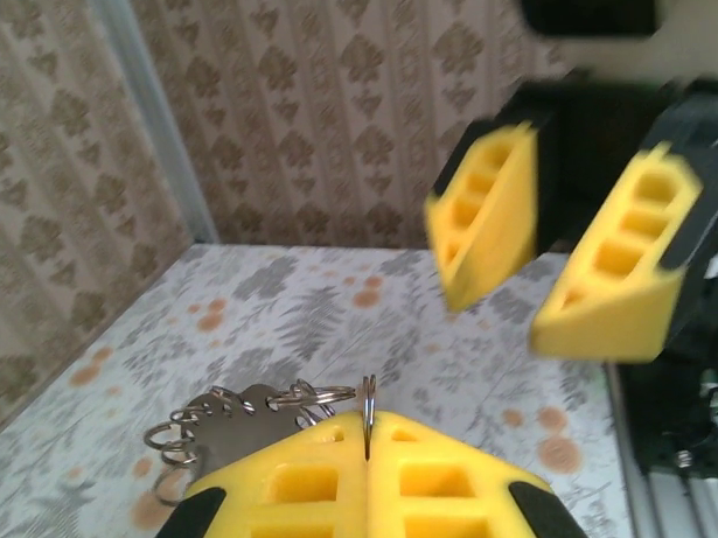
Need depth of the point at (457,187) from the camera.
15.5cm

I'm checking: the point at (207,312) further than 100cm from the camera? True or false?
false

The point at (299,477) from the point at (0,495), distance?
60.6cm

